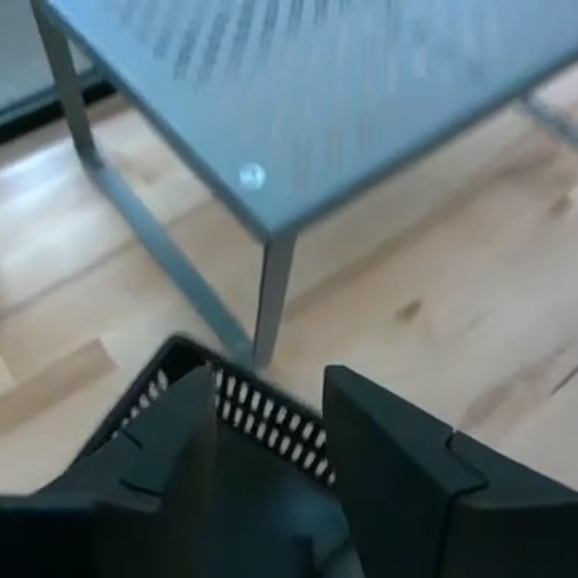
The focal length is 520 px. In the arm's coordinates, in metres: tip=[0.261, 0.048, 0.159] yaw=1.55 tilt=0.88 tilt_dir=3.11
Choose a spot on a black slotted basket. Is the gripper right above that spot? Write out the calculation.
Black slotted basket: pixel (278, 511)
Spot straight below the gripper: (243, 508)
Offset right in the picture: about 0.017 m
Offset up in the picture: about -0.001 m
Picture right, in the arm's axes = (cos(yaw), sin(yaw)) = (cos(1.55), sin(1.55)) = (0.021, 1.000)
Picture up, in the arm's axes = (-sin(yaw), cos(yaw)) = (-1.000, 0.021)
Move = offset right * picture right + offset up * picture up = 0.017 * (0.021, 1.000) + (-0.001) * (-1.000, 0.021) = (0.001, 0.017) m
Goal = tip + move = (0.261, 0.048) + (0.001, 0.017) = (0.262, 0.065) m
Length of the move = sqrt(0.001^2 + 0.017^2) = 0.017 m
Lined up (within 0.02 m)? 0.017 < 0.02, so yes
